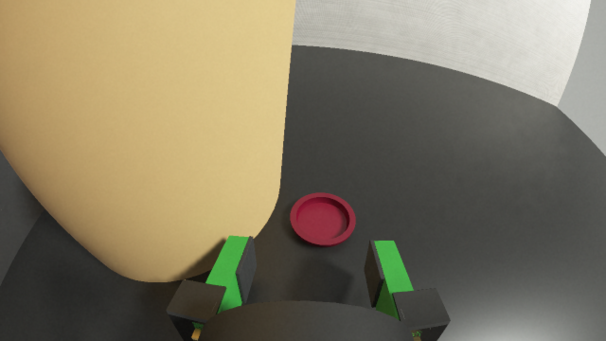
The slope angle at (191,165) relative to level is 86°.
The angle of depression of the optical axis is 42°.
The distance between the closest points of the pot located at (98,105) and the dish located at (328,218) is 0.015 m.
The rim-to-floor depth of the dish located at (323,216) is 0.006 m.
